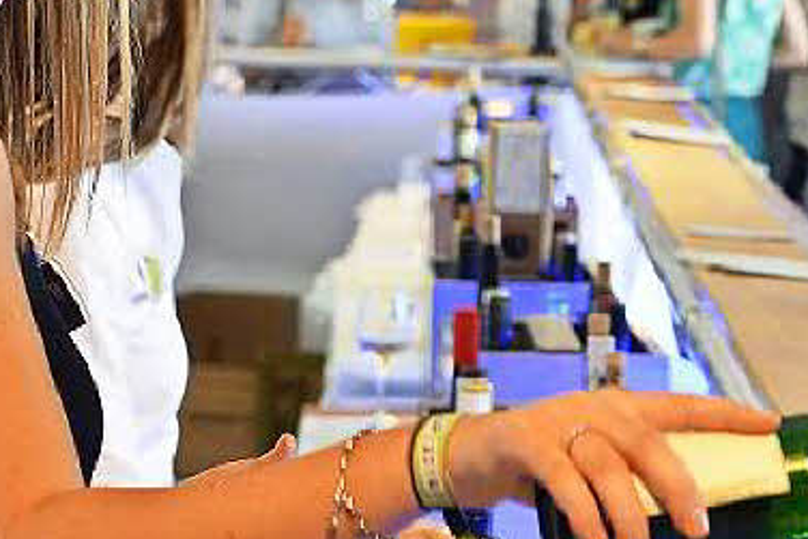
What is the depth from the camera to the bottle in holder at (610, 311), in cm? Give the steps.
Edge pixels: (596, 263), (626, 350)
Real span across the line of sight ≈ 12.2 cm
Span in pixels = √((626 − 596)² + (350 − 263)²) = 92 px
Focal length ≈ 2660 px
Depth = focal length × real span / span in pixels = 2660 × 12.2 / 92 = 352.7 cm
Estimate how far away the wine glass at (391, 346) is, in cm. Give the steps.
Edge pixels: (393, 288), (388, 404)
Real span across the line of sight ≈ 19.7 cm
Span in pixels = √((393 − 388)² + (404 − 288)²) = 116 px
Depth = focal length × real span / span in pixels = 2660 × 19.7 / 116 = 451.7 cm
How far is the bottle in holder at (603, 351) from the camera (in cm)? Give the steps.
Edge pixels: (601, 312), (605, 389)
Real span across the line of sight ≈ 8.8 cm
Span in pixels = √((605 − 601)² + (389 − 312)²) = 77 px
Depth = focal length × real span / span in pixels = 2660 × 8.8 / 77 = 304.0 cm
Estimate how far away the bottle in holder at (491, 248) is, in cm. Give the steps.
Edge pixels: (490, 213), (489, 290)
Real span across the line of sight ≈ 11.3 cm
Span in pixels = √((490 − 489)² + (290 − 213)²) = 77 px
Depth = focal length × real span / span in pixels = 2660 × 11.3 / 77 = 390.4 cm
